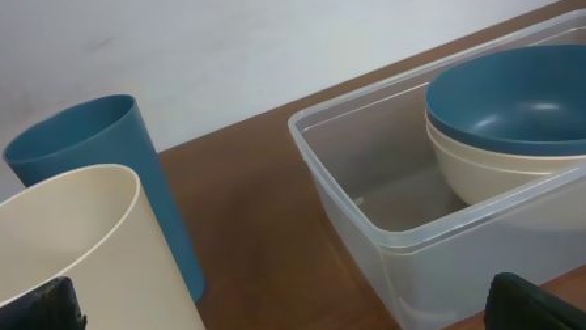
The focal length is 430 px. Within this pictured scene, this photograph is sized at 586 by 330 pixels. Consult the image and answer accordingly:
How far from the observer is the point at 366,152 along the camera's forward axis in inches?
15.49

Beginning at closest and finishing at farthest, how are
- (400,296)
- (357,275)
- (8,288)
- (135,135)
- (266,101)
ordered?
(8,288) → (400,296) → (135,135) → (357,275) → (266,101)

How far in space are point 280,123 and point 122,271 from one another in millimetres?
454

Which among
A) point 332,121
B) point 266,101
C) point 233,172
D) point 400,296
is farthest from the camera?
point 266,101

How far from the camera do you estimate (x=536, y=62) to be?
37.4 centimetres

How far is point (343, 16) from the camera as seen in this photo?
0.64 m

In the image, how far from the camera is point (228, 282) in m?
0.37

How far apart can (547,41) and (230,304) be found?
14.55 inches

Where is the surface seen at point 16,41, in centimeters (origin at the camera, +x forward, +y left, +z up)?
(52.3, 35.0, 15.6)

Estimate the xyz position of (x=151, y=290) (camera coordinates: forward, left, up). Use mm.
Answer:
(184, 61, -54)

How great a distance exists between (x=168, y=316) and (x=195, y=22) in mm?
471

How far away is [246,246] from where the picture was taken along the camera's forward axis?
0.40m

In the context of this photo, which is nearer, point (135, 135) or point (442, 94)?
point (135, 135)

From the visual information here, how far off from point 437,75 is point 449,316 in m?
0.21

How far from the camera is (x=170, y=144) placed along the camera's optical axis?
643mm

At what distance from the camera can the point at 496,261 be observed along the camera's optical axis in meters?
0.26

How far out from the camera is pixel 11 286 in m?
0.21

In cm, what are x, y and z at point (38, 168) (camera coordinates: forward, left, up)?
(26.8, 16.2, -0.2)

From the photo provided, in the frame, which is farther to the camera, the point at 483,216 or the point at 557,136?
the point at 557,136

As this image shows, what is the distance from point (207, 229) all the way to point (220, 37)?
0.29 m

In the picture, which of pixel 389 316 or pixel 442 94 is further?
pixel 442 94

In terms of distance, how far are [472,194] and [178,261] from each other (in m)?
0.23

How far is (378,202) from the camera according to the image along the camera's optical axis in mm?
401
